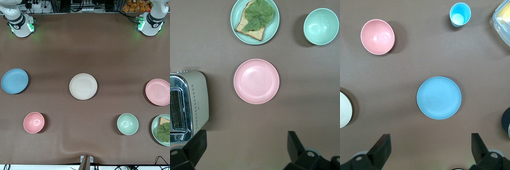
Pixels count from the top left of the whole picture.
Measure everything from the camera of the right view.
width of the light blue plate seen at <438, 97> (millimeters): 203
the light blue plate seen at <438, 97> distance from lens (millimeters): 634
